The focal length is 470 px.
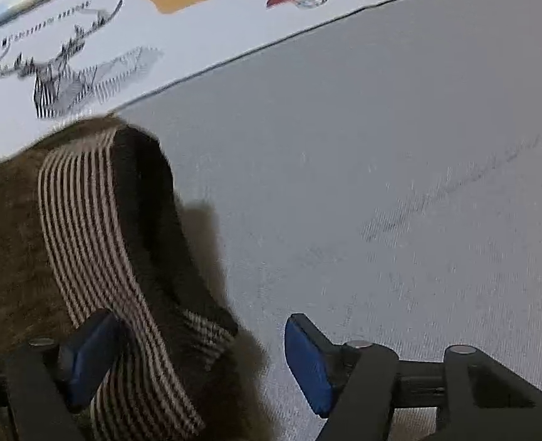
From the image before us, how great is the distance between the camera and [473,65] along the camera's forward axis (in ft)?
1.060

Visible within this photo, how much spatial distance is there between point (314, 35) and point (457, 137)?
0.520 ft

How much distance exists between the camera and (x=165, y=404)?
14.1cm

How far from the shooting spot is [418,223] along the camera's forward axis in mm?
250

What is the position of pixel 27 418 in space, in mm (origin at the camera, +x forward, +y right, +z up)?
(62, -37, -32)

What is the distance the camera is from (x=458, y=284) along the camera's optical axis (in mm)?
225

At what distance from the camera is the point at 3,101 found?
39.8cm

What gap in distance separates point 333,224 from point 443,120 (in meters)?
0.112

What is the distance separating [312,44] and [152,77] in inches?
5.36

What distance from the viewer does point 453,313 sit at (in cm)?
21.6

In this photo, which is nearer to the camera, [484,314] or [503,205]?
[484,314]

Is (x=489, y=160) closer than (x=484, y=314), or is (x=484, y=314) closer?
(x=484, y=314)

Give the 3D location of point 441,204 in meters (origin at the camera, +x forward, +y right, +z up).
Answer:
(0.255, 0.098, 0.009)

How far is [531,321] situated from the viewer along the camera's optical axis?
0.206 m

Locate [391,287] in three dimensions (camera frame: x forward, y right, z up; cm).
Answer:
(23.0, 6.1, -3.3)

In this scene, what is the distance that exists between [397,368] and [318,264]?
0.504 feet

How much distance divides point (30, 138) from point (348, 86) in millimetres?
259

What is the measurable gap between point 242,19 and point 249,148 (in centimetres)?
17.1

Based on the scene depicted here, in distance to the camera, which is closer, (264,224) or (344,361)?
(344,361)

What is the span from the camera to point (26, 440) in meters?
0.056

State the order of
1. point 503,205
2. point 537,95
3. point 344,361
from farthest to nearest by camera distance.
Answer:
point 537,95 → point 503,205 → point 344,361

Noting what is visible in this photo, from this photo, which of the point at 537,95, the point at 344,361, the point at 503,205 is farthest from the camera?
the point at 537,95

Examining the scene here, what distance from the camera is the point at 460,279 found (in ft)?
0.744
